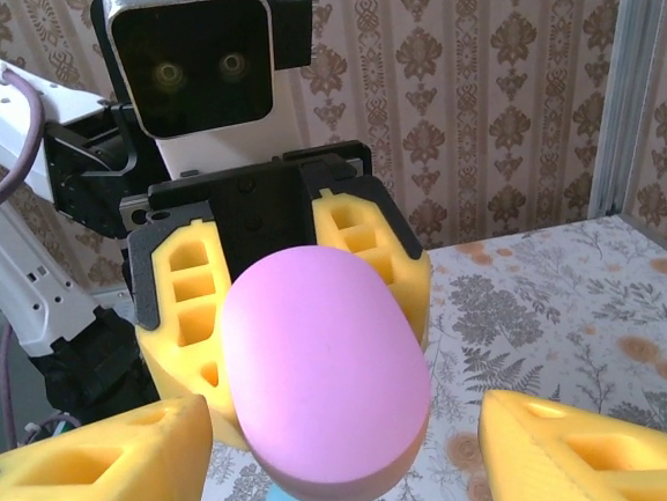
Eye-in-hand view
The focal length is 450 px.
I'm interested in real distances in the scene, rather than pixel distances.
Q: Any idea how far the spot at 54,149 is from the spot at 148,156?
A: The distance is about 5.9 cm.
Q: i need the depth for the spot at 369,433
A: Looks like 8.2 cm.
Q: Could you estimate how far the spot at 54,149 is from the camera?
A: 25.1 cm from the camera.
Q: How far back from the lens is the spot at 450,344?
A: The spot at 450,344 sits about 55.2 cm away.
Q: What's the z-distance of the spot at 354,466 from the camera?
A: 7.9 cm from the camera.
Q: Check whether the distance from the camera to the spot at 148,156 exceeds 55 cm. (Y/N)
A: N
